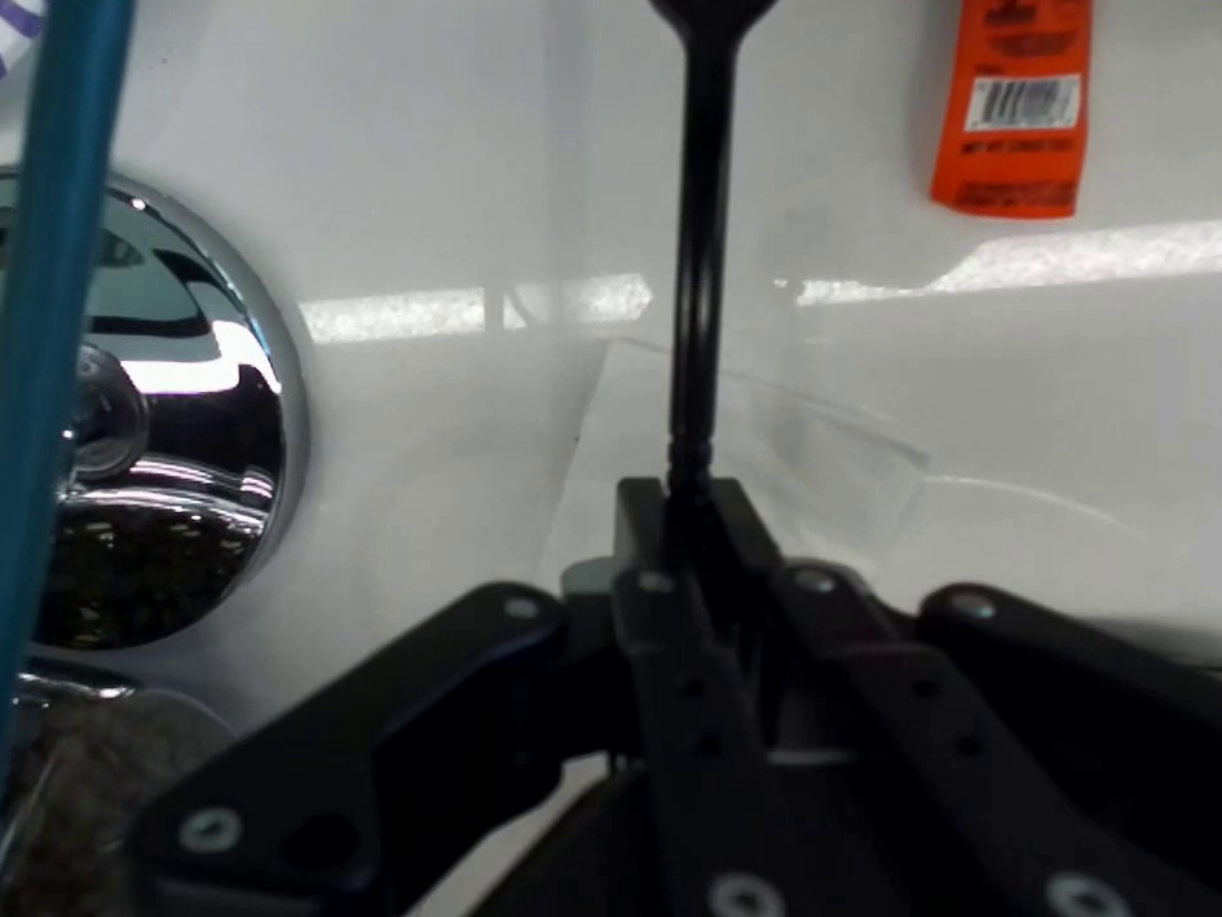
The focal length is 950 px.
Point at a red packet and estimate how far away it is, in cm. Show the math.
Pixel: (1013, 162)
Opposite edges: (950, 89), (1086, 108)
Size in pixels = √((1086 − 950)² + (108 − 89)²) = 137 px
Real size ≈ 2.9 cm
Depth = focal length × real size ÷ size in pixels = 950 × 2.9 ÷ 137 = 20.1 cm
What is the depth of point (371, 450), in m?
0.253
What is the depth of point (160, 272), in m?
0.233
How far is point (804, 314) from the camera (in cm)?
22.7
